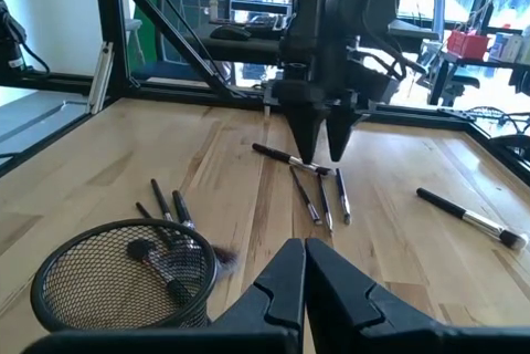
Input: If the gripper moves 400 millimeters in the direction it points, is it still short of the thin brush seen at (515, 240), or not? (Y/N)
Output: N
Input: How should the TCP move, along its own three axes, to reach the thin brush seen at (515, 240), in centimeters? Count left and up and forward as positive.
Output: [-25.9, -13.6, 25.3]
